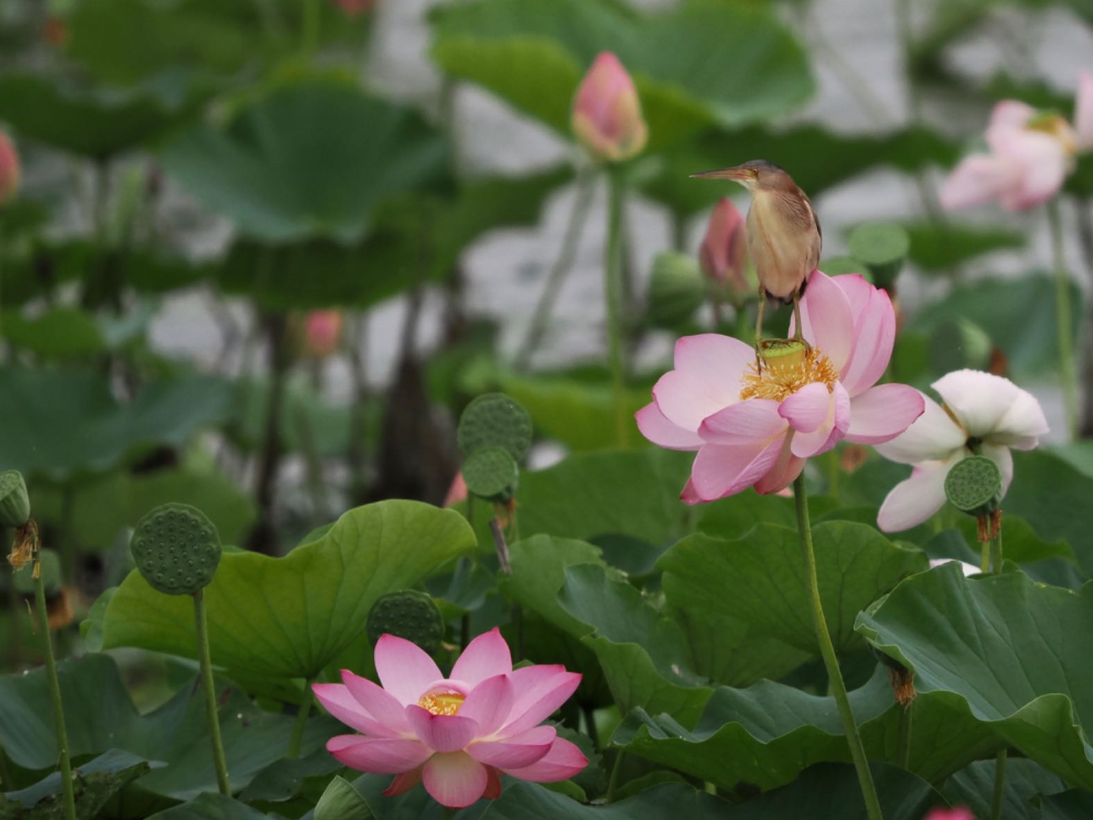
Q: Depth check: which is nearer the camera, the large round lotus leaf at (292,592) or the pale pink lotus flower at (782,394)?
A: pale pink lotus flower
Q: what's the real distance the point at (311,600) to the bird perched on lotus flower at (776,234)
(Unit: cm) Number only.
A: 67
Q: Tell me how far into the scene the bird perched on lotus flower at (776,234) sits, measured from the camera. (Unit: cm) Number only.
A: 209
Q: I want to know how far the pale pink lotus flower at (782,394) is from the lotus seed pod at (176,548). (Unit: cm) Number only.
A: 56
